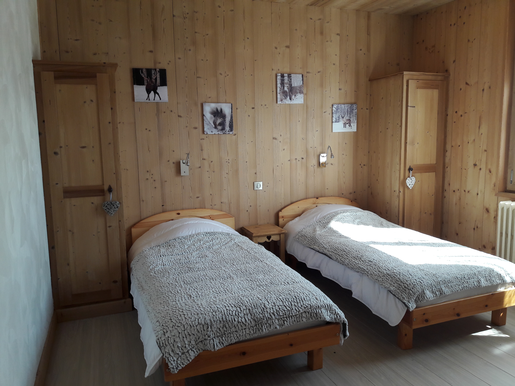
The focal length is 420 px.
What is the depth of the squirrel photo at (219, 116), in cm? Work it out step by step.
Edge pixels: (218, 103), (218, 133)
Actual size ≈ 29.1 cm
Apparent size = 133 − 103 = 30 px
Distance from the camera = focal length × actual size / apparent size = 420 × 29.1 / 30 = 407.4 cm
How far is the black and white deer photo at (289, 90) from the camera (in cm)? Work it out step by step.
Edge pixels: (289, 73), (289, 103)
Actual size ≈ 29.8 cm
Apparent size = 103 − 73 = 30 px
Distance from the camera = focal length × actual size / apparent size = 420 × 29.8 / 30 = 417.2 cm
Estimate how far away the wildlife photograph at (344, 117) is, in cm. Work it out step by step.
Edge pixels: (344, 104), (344, 131)
Actual size ≈ 29.4 cm
Apparent size = 131 − 104 = 27 px
Distance from the camera = focal length × actual size / apparent size = 420 × 29.4 / 27 = 457.3 cm
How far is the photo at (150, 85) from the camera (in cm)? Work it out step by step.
Edge pixels: (133, 84), (166, 84)
Actual size ≈ 29.7 cm
Apparent size = 166 − 133 = 33 px
Distance from the camera = focal length × actual size / apparent size = 420 × 29.7 / 33 = 378.0 cm
